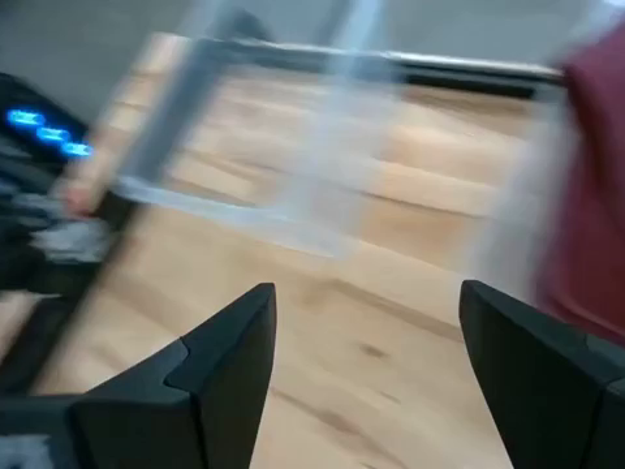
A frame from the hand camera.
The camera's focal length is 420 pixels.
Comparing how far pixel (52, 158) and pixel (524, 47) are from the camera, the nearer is pixel (524, 47).
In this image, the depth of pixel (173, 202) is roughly 35.9 centimeters.
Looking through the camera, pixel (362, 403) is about 36.2 centimeters away.
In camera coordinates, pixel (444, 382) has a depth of 33.9 centimeters.
